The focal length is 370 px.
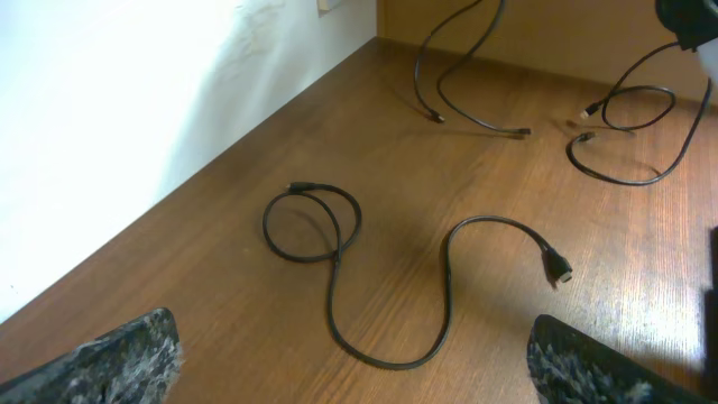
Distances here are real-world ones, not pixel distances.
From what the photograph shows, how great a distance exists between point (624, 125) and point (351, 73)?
1.859 ft

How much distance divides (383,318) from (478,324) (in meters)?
0.111

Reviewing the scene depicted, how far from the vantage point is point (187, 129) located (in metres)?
0.591

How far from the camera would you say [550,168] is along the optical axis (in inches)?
23.56

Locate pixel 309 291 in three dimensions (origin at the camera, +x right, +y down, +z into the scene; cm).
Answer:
(-6.5, 11.3, 46.5)

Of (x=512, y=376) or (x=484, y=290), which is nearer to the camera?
(x=512, y=376)

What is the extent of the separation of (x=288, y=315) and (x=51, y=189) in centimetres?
33.6

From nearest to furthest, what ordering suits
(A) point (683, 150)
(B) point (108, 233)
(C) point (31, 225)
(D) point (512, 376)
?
(D) point (512, 376) < (C) point (31, 225) < (B) point (108, 233) < (A) point (683, 150)

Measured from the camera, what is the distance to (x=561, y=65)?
800 millimetres

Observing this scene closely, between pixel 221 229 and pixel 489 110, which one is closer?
pixel 221 229

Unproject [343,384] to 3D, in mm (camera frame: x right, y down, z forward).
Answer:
(-17, 193, 385)

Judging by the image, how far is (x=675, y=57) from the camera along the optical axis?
688 mm

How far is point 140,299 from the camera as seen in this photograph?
0.469 meters

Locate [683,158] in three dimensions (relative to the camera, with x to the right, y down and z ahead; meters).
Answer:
(0.539, -0.073, 0.599)

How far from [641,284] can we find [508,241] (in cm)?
16.1

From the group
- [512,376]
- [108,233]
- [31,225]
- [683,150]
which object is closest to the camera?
[512,376]

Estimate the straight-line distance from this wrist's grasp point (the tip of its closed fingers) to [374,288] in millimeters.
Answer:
375

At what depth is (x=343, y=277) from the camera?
47.6 cm

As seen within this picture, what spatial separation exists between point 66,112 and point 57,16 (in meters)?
0.106

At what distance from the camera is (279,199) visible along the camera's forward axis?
0.580 m

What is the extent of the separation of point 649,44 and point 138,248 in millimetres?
972

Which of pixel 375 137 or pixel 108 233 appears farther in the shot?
pixel 375 137

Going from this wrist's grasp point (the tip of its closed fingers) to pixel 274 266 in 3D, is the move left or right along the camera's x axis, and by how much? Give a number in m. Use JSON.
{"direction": "left", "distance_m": 0.115}

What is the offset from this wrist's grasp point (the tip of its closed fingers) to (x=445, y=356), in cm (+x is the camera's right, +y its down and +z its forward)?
(9.6, 13.5, 30.5)

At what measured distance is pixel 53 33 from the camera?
39.9 cm

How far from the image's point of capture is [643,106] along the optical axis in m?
0.708

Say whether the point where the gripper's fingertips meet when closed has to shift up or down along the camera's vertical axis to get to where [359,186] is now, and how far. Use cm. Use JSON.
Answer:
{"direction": "up", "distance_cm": 6.0}
